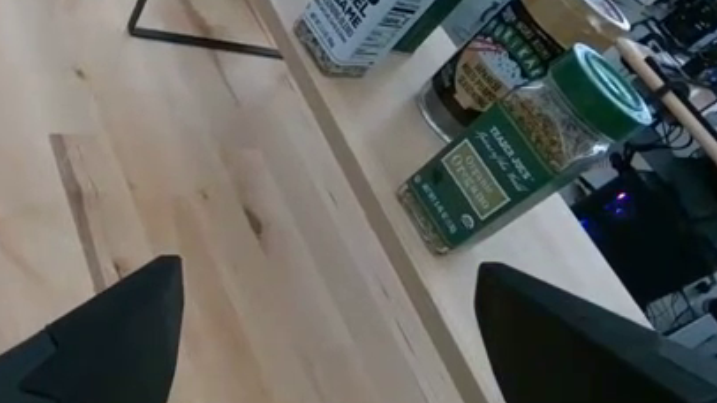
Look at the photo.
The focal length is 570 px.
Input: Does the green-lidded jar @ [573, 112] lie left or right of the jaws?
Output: right
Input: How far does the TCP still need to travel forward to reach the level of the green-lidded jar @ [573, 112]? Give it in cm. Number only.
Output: 13.0
